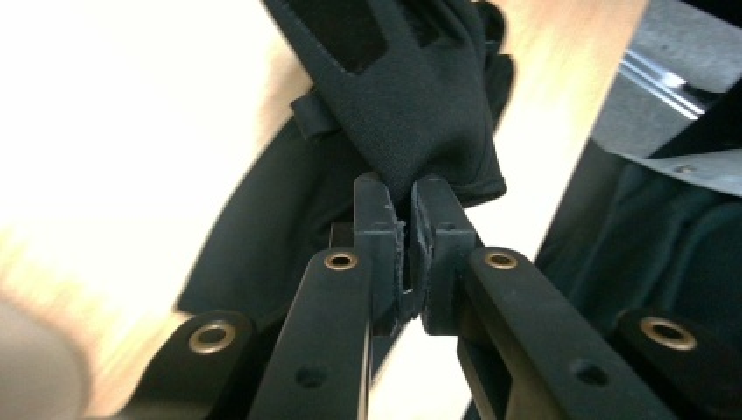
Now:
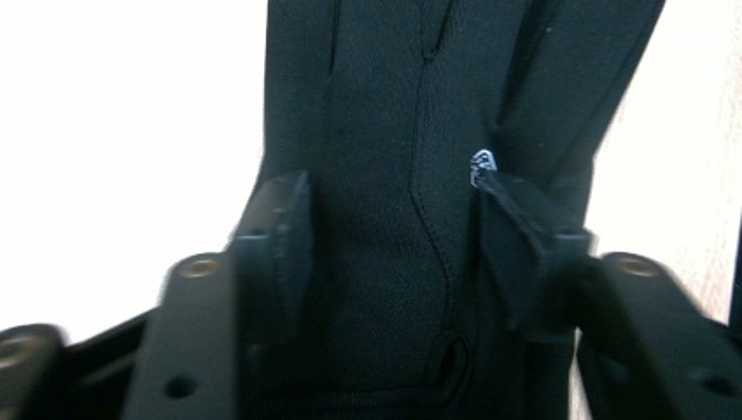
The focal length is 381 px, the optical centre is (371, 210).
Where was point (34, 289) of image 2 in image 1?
[144, 132]
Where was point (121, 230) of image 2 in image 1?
[203, 115]
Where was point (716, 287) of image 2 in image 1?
[529, 243]
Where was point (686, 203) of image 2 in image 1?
[525, 195]
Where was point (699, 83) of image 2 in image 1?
[550, 134]
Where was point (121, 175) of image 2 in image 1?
[211, 87]
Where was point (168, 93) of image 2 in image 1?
[251, 51]
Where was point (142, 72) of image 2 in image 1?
[239, 35]
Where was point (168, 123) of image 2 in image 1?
[246, 67]
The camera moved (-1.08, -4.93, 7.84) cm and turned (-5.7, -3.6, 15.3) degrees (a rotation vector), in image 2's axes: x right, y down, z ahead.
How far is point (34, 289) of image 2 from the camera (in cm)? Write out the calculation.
Same point in image 1: (144, 132)
Lens distortion: small
Corrected for the turn = (144, 132) rotated by (5.7, 3.6, -15.3) degrees = (155, 155)
Parallax in y = 155 - 289 = -134 px
Pixels from centre = 155 - 210 = -55 px
Depth = (focal length * move down - pixels from centre * move ahead) / parallax = (381 * (-4.93) - (-55) * 7.84) / (-134) = (-1878.33 - (-431.2)) / (-134) = -1447.13 / (-134) = 10.8 cm
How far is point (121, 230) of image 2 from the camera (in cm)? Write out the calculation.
Same point in image 1: (203, 115)
Lens distortion: small
Corrected for the turn = (203, 115) rotated by (5.7, 3.6, -15.3) degrees = (203, 122)
Parallax in y = 122 - 230 = -108 px
Pixels from centre = 122 - 210 = -88 px
Depth = (focal length * move down - pixels from centre * move ahead) / parallax = (381 * (-4.93) - (-88) * 7.84) / (-108) = (-1878.33 - (-689.92)) / (-108) = -1188.41 / (-108) = 11.0 cm
